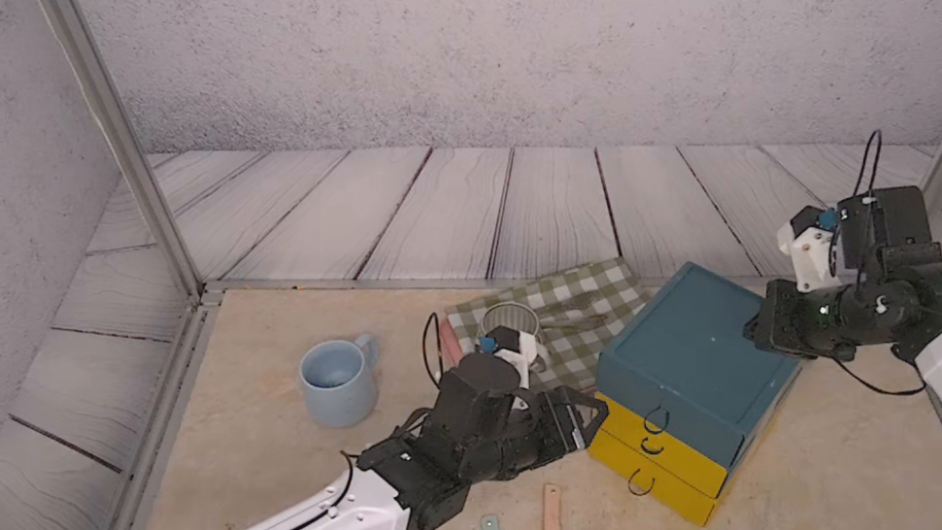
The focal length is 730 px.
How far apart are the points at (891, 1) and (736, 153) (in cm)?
26.7
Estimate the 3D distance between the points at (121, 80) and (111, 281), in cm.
27.7
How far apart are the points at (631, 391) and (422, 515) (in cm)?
32.1
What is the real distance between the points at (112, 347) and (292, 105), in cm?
41.9
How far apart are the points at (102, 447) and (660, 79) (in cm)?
91.9
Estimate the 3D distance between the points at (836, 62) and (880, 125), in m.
0.137
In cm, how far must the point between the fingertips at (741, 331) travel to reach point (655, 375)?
10.5
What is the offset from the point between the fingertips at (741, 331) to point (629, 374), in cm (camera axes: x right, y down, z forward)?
-11.3, 4.8, 4.1
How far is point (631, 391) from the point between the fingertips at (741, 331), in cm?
13.5
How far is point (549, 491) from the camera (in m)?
0.975
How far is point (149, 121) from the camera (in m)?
1.041
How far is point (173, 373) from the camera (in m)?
1.172
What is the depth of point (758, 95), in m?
1.021
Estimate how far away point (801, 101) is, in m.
1.026
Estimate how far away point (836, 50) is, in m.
0.972
